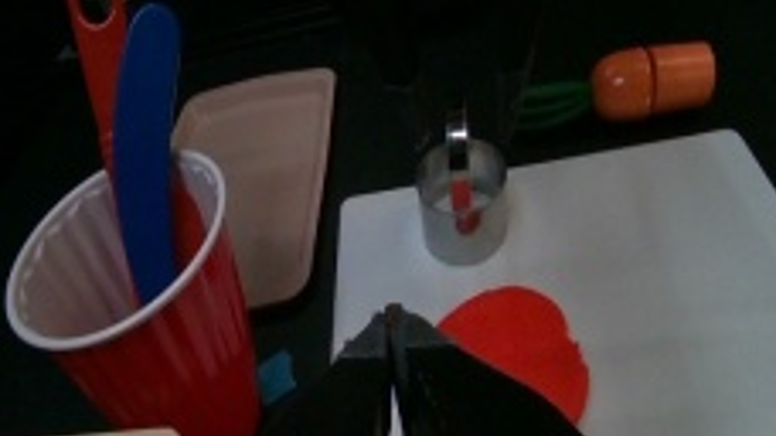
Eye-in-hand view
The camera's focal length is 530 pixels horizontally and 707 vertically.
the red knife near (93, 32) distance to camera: 0.256 meters
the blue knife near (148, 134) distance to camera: 0.255 meters
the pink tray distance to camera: 0.444 meters
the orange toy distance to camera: 0.361 meters
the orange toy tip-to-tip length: 0.079 meters
